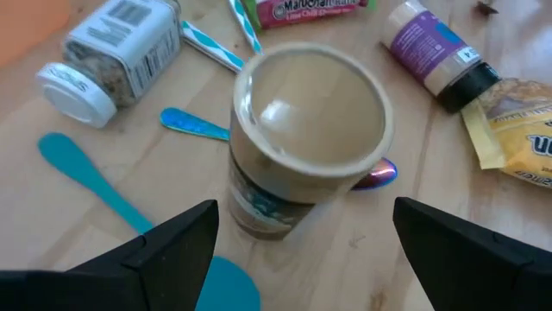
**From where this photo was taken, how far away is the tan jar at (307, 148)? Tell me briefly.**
Its depth is about 87mm.

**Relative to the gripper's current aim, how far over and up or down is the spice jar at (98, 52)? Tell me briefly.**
120mm to the left and 58mm up in the tool frame.

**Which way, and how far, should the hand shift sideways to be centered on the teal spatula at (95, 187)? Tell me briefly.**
Approximately 124mm to the left.

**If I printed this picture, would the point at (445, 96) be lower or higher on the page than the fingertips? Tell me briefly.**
The point at (445, 96) is higher in the picture.

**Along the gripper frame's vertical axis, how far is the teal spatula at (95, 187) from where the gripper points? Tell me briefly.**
Go 20mm down.

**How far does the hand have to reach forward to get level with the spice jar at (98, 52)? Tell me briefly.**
I'd say 84mm.

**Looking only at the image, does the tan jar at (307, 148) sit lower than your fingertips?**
No.

